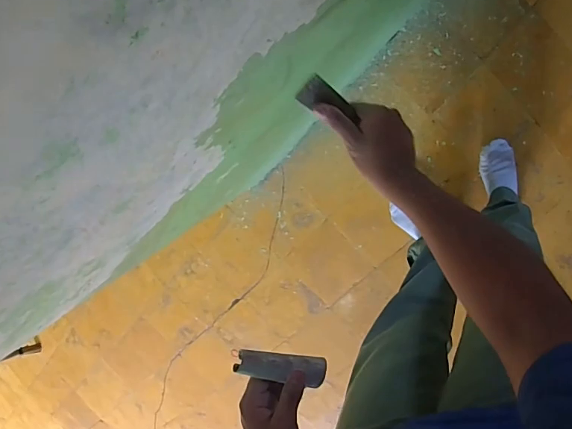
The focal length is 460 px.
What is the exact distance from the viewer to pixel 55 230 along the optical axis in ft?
1.157

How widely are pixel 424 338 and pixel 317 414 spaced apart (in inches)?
34.74

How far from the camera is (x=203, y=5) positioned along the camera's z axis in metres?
0.264

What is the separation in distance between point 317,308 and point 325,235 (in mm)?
236

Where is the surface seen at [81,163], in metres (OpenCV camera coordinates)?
(-0.142, -0.037, 0.298)

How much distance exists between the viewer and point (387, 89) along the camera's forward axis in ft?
3.664

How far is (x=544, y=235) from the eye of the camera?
1097 mm

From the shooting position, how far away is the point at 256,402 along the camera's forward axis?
43.8 cm

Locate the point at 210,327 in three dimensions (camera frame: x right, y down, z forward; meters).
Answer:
(-0.257, 0.391, 1.545)

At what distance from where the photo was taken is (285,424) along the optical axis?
42.7cm

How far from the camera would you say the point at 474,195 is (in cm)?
113.0

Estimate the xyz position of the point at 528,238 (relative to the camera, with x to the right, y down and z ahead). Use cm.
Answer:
(52.2, 4.8, 88.2)

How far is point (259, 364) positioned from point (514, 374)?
0.244 metres

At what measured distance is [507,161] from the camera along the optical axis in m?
1.040

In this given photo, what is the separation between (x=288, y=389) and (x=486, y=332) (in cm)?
20.1

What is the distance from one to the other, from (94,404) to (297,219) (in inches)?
56.18

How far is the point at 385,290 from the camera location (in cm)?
129.3
